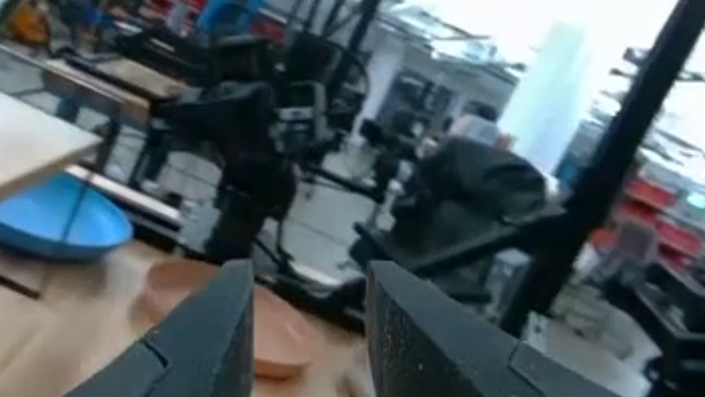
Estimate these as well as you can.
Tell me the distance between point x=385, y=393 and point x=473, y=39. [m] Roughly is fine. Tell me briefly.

roughly 5.1 m

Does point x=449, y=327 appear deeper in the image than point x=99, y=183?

no

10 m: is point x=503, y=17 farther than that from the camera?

no

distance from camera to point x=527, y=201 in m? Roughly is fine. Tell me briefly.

The depth is 2.9 m.

